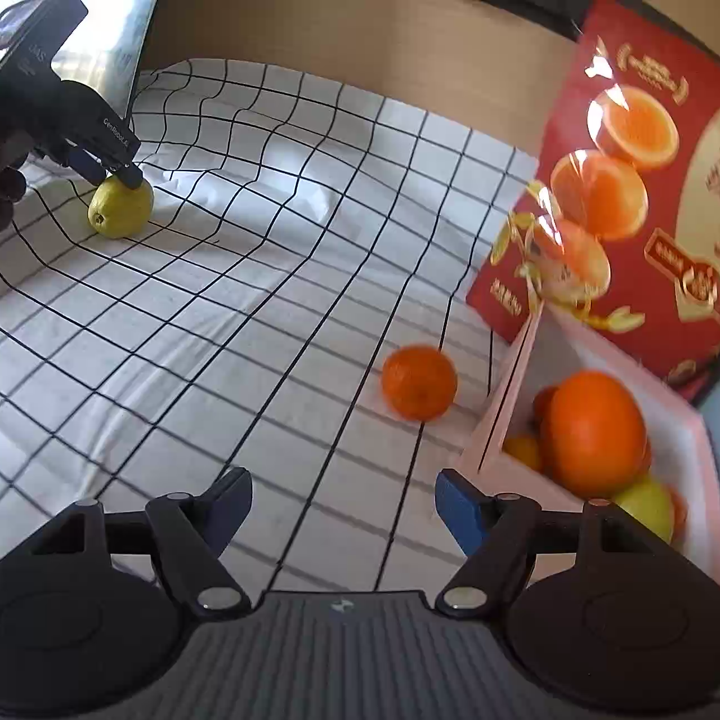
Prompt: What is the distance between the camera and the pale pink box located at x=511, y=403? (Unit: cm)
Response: Around 21.2 centimetres.

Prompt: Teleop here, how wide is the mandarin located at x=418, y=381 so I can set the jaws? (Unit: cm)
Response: Best guess: 4.9 centimetres.

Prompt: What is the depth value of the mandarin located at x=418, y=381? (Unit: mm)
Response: The camera is 251 millimetres from the mandarin located at x=418, y=381.

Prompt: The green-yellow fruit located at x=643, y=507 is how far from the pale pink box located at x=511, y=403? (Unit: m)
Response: Just about 0.117 metres.

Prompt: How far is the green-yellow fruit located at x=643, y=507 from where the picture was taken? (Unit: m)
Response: That's 0.200 metres.

